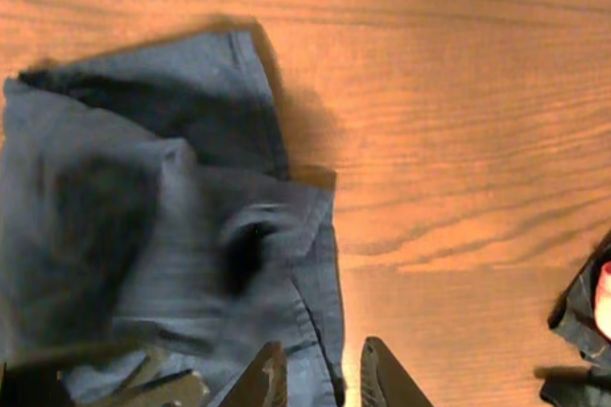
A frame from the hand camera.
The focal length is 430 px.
Seen from the wrist camera, the fabric at x=167, y=248 is offset from the fingertips by 0.112 metres to the left.
The axial distance from the jaws to the fabric at x=167, y=248 is 0.199 metres.
